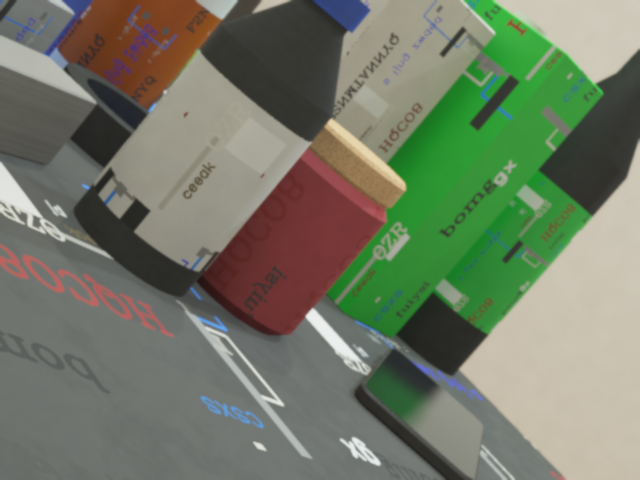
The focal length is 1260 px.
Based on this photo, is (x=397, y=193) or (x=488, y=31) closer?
(x=397, y=193)

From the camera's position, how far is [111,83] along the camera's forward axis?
766 millimetres

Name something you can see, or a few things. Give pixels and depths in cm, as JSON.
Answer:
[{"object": "jar", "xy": [303, 234], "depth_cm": 59.3}]

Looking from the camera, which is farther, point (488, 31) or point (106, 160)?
point (488, 31)

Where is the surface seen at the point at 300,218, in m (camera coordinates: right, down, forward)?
(-0.009, -0.010, 0.591)

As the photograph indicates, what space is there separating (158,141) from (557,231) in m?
0.404

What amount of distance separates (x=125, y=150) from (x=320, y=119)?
86 mm

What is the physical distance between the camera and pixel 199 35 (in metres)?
0.778

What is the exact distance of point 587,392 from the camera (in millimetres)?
4161

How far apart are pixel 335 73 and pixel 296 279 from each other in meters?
0.106

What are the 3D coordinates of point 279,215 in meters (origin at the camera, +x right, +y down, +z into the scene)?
(-0.019, -0.011, 0.592)

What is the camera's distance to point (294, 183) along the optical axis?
591 mm

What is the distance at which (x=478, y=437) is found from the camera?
0.735 meters

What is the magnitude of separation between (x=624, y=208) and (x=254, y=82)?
145.64 inches

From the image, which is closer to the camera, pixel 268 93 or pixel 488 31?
pixel 268 93

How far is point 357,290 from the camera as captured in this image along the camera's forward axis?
0.807 metres

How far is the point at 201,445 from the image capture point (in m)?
0.428

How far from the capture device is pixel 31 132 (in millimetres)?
563
